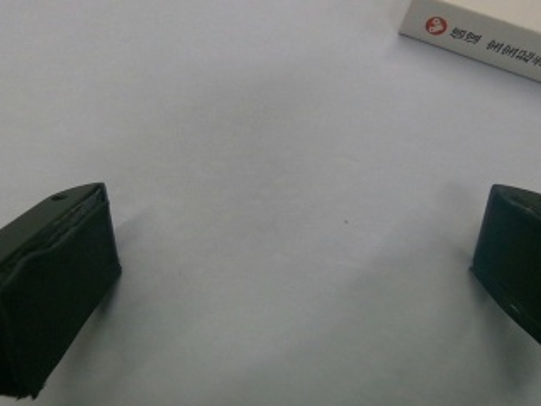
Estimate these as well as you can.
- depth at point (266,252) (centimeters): 9.7
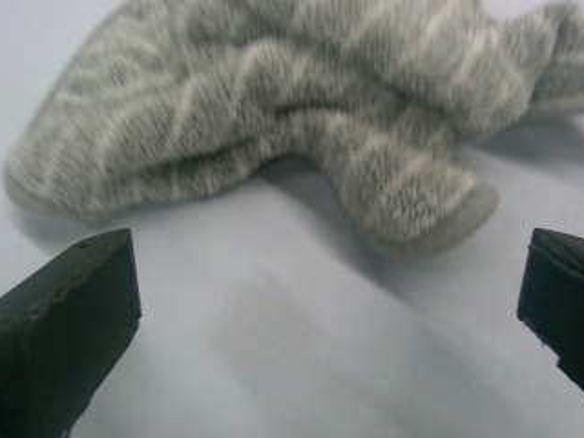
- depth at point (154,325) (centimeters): 12.2
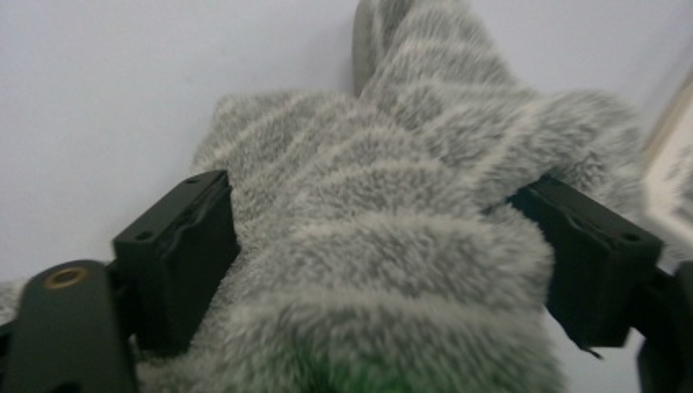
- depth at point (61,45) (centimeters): 16.3
